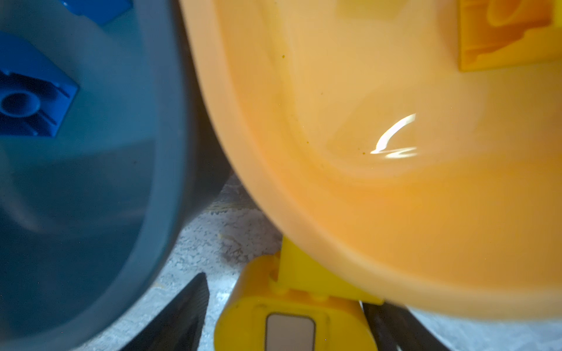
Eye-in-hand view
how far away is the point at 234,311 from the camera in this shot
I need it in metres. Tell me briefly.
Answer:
From the lens, the point at 234,311 is about 0.077 m away.
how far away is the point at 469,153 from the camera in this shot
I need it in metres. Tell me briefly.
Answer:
From the lens, the point at 469,153 is about 0.087 m away.
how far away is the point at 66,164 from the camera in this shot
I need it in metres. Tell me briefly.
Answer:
From the lens, the point at 66,164 is about 0.108 m away.
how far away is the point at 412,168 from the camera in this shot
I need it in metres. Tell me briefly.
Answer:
From the lens, the point at 412,168 is about 0.089 m away.
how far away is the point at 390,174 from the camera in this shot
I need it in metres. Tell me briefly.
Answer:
From the lens, the point at 390,174 is about 0.090 m away.
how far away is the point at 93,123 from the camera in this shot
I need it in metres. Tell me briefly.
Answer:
From the lens, the point at 93,123 is about 0.104 m away.
